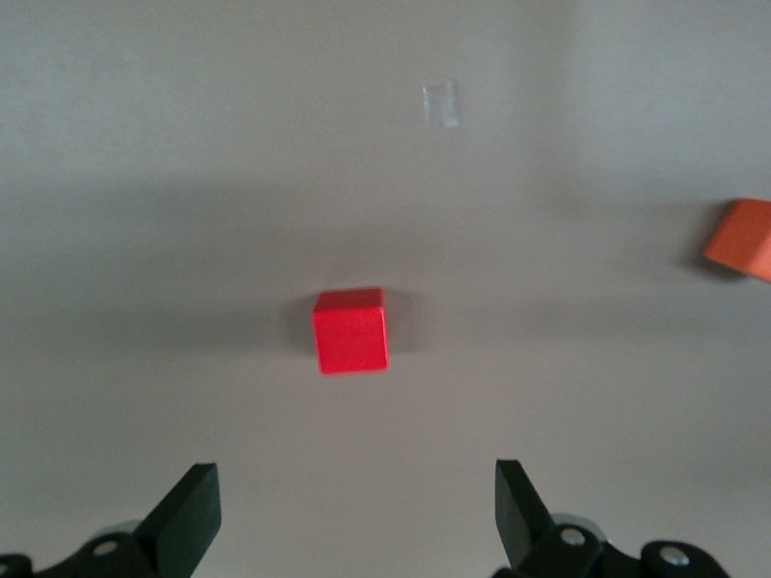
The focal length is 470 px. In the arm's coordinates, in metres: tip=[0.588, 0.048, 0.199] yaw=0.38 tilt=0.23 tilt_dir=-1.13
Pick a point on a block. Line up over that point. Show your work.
Block: at (349, 316)
Where the gripper would land: (370, 307)
Offset right in the picture ~ -0.014 m
Offset up in the picture ~ -0.004 m
Picture right, in the arm's axes = (cos(yaw), sin(yaw)) = (cos(0.38), sin(0.38)) = (0.929, 0.371)
Picture up, in the arm's axes = (-sin(yaw), cos(yaw)) = (-0.371, 0.929)
Move = offset right * picture right + offset up * picture up = -0.014 * (0.929, 0.371) + (-0.004) * (-0.371, 0.929) = (-0.012, -0.009) m
Goal = tip + move = (0.588, 0.048) + (-0.012, -0.009) = (0.576, 0.039) m
Length of the move = sqrt((-0.012)**2 + (-0.009)**2) = 0.015 m
Already lined up (within 0.02 m)? 0.015 < 0.02, so yes
